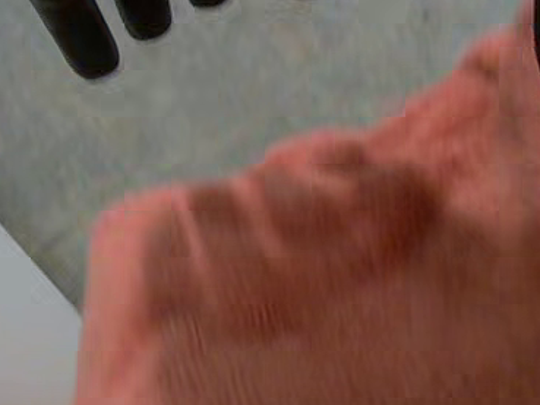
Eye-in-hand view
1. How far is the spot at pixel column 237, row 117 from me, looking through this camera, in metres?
About 0.449m.
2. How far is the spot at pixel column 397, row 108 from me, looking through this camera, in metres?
About 0.466m.
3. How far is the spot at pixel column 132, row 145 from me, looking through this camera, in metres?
About 0.442m.
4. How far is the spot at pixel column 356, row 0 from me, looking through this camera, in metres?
About 0.452m.
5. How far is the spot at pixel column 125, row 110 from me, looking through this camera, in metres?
About 0.438m.
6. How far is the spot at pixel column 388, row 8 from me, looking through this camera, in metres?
About 0.456m.
